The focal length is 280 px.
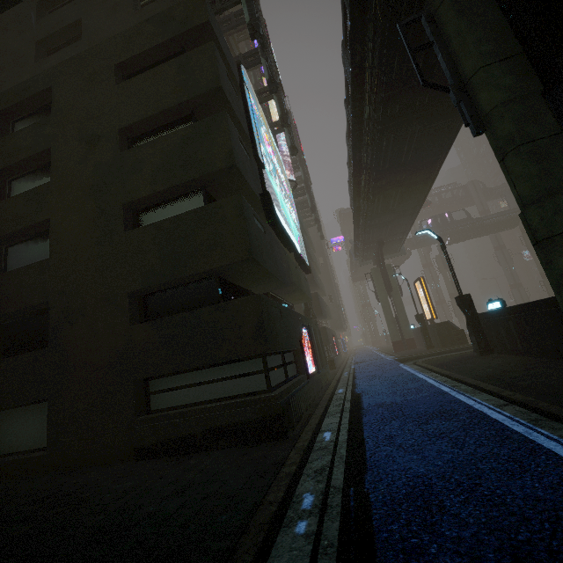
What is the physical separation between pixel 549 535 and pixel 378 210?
21412 mm

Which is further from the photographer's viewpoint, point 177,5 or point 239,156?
point 177,5

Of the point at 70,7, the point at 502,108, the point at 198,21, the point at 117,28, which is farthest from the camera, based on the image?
the point at 70,7

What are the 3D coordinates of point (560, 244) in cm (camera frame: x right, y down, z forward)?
(463, -61, 467)

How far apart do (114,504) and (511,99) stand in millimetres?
10153

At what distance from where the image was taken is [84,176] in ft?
32.3

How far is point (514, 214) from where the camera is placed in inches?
1938

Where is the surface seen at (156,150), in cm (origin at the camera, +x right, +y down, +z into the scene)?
(-412, -429, 924)

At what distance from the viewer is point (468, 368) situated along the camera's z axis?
11141 mm

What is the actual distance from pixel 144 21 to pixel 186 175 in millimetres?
7263

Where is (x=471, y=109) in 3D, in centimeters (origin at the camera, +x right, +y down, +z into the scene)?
(387, -350, 572)

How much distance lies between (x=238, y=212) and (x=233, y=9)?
30.6m

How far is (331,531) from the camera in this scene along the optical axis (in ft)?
9.85

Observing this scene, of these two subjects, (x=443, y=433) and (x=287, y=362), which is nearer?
(x=443, y=433)

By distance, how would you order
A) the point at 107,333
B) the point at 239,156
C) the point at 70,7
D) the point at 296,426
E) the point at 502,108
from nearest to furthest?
the point at 502,108
the point at 296,426
the point at 107,333
the point at 239,156
the point at 70,7

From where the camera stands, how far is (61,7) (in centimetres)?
1591

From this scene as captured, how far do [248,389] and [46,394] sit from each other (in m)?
6.24

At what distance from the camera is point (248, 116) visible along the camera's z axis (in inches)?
424

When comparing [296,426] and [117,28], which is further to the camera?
[117,28]

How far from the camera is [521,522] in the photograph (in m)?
2.58

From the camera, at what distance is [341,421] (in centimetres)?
717

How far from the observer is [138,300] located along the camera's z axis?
8.71 meters

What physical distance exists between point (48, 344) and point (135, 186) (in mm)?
5622
